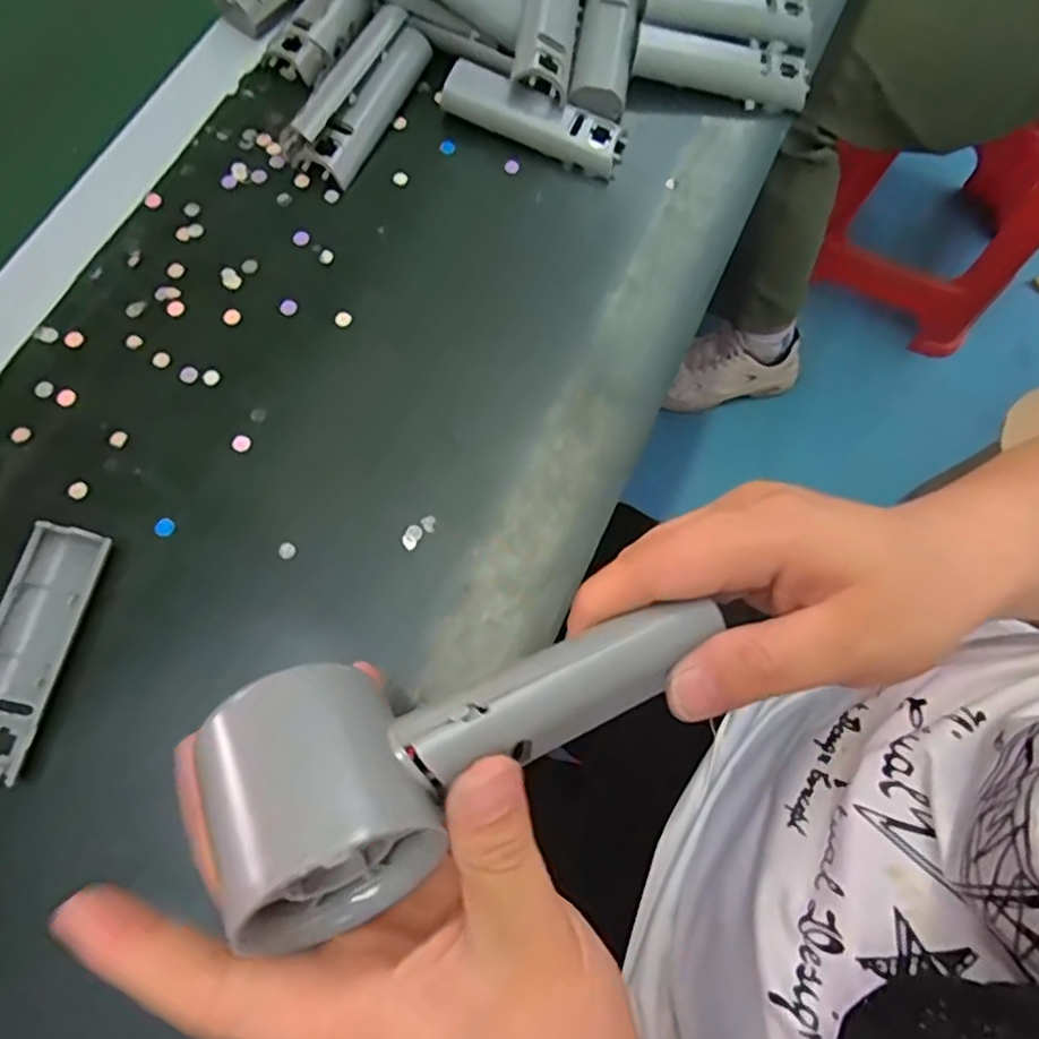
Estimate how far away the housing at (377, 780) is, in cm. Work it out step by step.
Opposite edges: (212, 714), (724, 629)
Real span ~ 14.9 cm
Apparent span = sqrt((724 - 212)**2 + (714 - 629)**2) = 519 px
Focal length ~ 690 px
Distance from the camera = focal length * real span / apparent span = 690 * 14.9 / 519 = 19.8 cm
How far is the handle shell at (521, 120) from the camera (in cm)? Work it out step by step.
Opposite edges: (443, 83), (621, 158)
Real span ~ 10.9 cm
Apparent span = sqrt((621 - 443)**2 + (158 - 83)**2) = 193 px
Distance from the camera = focal length * real span / apparent span = 690 * 10.9 / 193 = 39.0 cm
